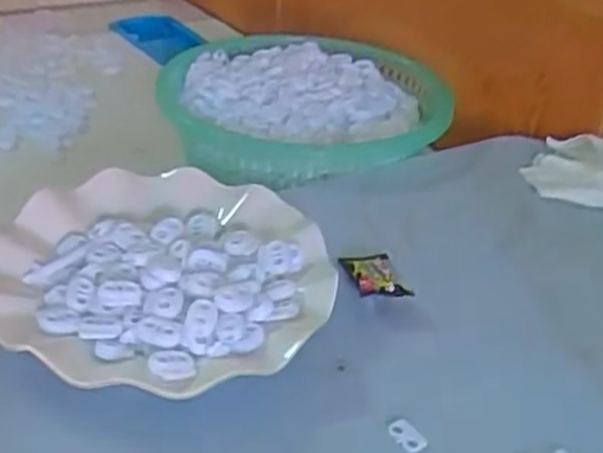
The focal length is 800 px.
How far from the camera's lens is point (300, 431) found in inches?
14.70

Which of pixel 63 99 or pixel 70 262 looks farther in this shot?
pixel 63 99

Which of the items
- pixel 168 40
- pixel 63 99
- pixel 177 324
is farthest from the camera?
pixel 168 40

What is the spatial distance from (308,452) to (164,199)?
19.8 cm

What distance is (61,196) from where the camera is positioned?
0.489 m

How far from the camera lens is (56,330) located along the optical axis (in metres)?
0.393

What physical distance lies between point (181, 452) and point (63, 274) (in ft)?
0.417

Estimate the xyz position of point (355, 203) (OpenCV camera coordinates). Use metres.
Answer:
(0.038, -0.016, 0.570)

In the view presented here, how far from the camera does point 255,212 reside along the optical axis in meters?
0.486

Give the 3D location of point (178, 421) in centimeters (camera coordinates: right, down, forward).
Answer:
(-5.5, 8.8, 35.9)

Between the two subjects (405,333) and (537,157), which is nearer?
(405,333)

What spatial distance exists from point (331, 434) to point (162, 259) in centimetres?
13.4

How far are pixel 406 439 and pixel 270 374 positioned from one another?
71 mm

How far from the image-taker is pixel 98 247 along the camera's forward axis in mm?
446

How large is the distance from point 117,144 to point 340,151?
236 mm

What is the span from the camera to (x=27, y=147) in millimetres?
779

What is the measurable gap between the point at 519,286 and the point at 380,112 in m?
0.225

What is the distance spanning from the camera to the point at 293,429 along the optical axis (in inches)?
14.66

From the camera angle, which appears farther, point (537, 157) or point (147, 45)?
point (147, 45)

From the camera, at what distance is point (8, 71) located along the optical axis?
0.876 meters

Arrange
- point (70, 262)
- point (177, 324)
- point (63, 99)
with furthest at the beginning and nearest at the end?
point (63, 99) > point (70, 262) > point (177, 324)

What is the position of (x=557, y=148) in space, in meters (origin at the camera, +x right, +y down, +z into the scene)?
(0.201, -0.061, 0.640)

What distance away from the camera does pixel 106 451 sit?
363 mm
